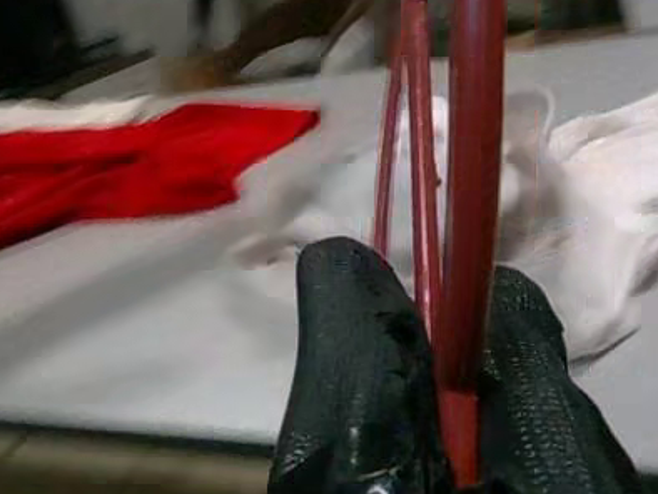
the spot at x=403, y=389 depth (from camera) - 6 centimeters
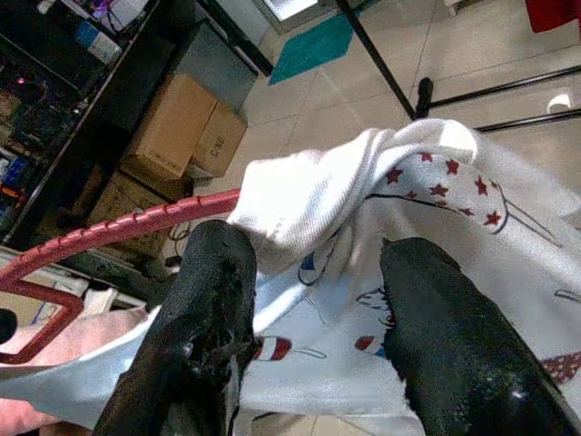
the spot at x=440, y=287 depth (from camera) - 7 centimeters
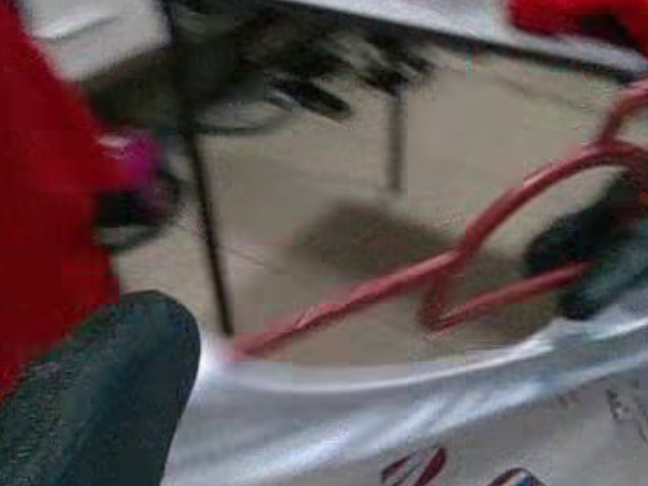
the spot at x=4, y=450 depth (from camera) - 6 centimeters
